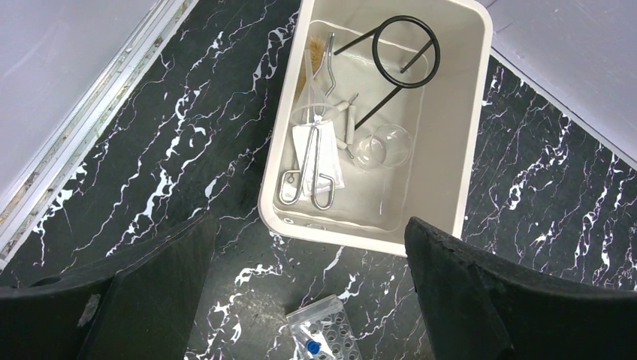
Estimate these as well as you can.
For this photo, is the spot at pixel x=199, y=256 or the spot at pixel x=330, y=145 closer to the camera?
The spot at pixel x=199, y=256.

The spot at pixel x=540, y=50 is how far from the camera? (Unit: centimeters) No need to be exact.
51 cm.

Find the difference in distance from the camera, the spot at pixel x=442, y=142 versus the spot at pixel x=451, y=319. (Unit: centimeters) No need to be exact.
29 cm.

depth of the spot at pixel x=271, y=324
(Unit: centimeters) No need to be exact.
44 cm.

